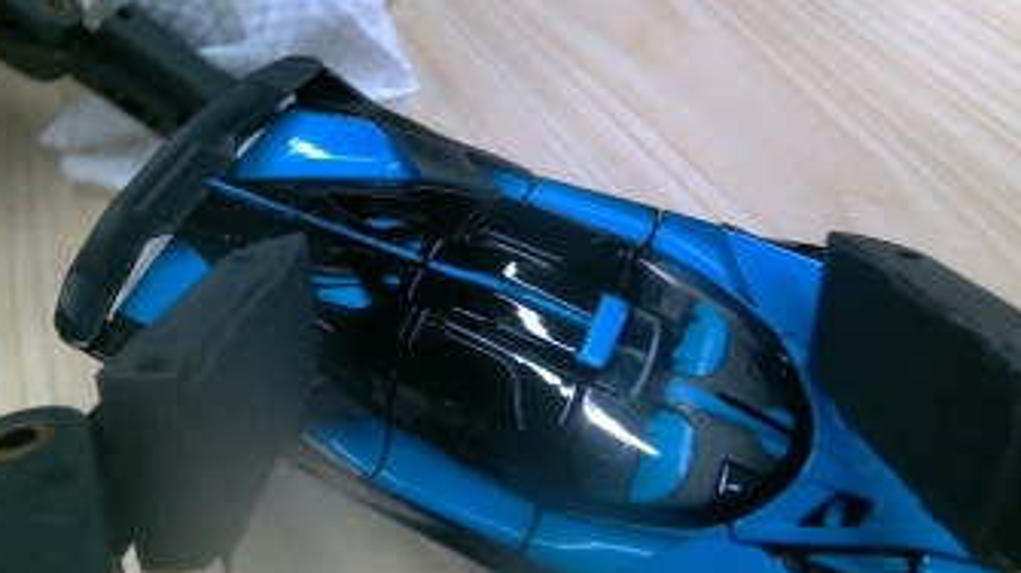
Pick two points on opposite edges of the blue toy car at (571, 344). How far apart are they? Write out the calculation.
Actual span ≈ 6.3 cm
Edge pixels: (491, 561), (624, 201)
Span in the image = √((624 − 491)² + (561 − 201)²) = 384 px
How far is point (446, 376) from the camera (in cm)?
9.6
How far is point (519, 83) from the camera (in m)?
0.17
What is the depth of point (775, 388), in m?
0.09
